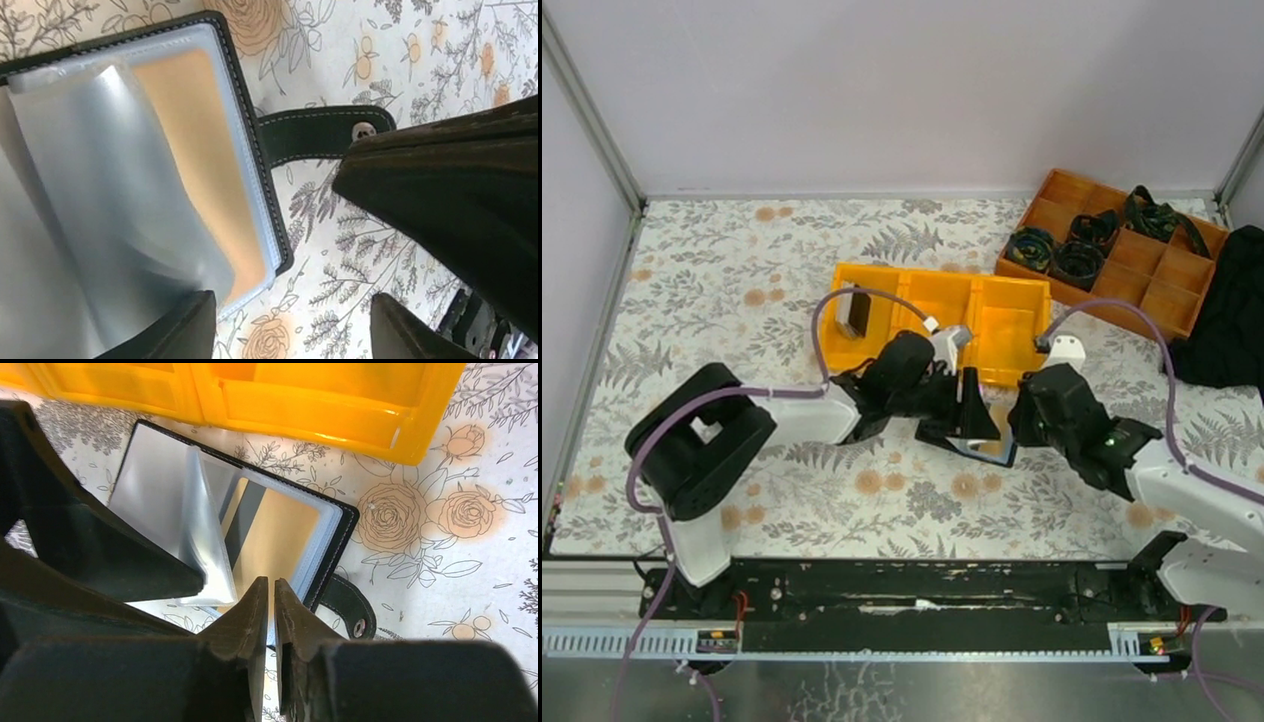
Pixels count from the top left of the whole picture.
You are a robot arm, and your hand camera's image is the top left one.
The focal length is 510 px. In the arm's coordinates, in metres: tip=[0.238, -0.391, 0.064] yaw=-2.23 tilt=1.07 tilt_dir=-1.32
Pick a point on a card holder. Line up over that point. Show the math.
Card holder: at (91, 170)
Spot straight below the gripper: (235, 286)
Error right in the picture ≈ -0.047 m
Error up in the picture ≈ 0.037 m
Picture right, in the arm's axes = (cos(yaw), sin(yaw)) = (cos(-2.23), sin(-2.23)) = (-0.612, -0.790)
Picture up, in the arm's axes = (-sin(yaw), cos(yaw)) = (0.790, -0.612)
Move = error right × picture right + error up × picture up = -0.047 × (-0.612, -0.790) + 0.037 × (0.790, -0.612) = (0.058, 0.014) m
Goal = tip + move = (0.238, -0.391) + (0.058, 0.014) = (0.296, -0.377) m
Length of the move = √(0.058² + 0.014²) = 0.060 m
Lined up already (within 0.02 m)? 0.060 ≥ 0.02, so no
